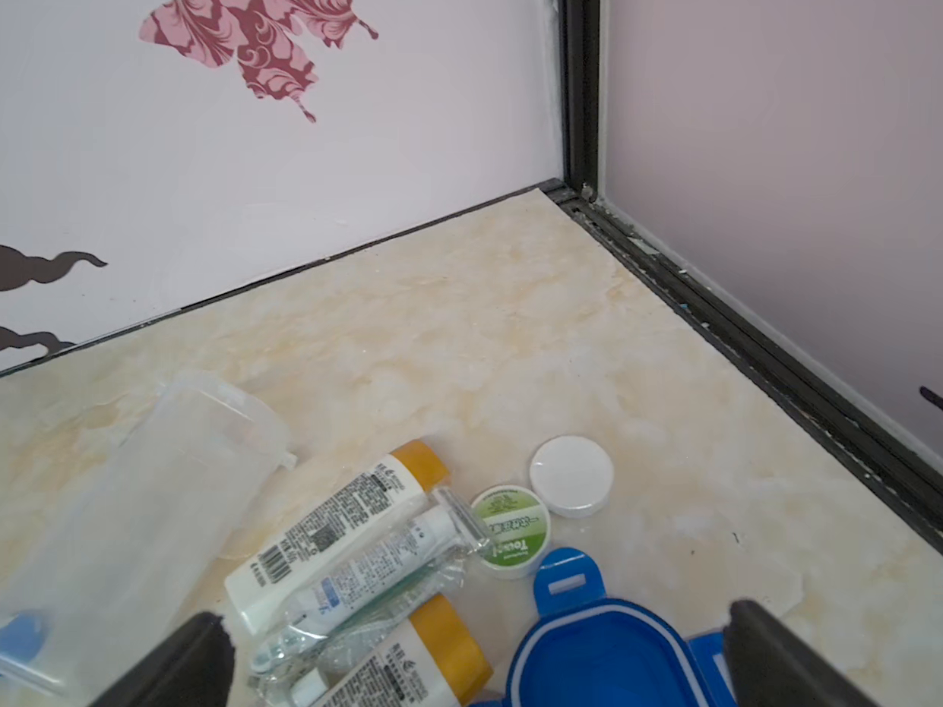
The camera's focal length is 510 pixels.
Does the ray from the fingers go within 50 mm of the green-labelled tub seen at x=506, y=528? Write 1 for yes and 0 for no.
0
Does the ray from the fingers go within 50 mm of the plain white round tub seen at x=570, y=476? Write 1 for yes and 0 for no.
0
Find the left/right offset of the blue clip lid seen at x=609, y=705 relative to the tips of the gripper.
Right: 55 mm
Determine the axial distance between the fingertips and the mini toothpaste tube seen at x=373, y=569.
Around 111 mm
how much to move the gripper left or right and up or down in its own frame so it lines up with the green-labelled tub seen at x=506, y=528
Right: 14 mm / down: 112 mm
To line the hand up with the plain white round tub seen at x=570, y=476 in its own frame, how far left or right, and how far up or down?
Right: 51 mm / down: 100 mm
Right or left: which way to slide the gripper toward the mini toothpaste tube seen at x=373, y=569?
Left
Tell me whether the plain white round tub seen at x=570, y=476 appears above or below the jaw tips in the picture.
Above
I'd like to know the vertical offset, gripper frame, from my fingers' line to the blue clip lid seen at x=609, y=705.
Down: 133 mm
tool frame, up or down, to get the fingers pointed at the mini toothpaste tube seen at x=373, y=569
Down
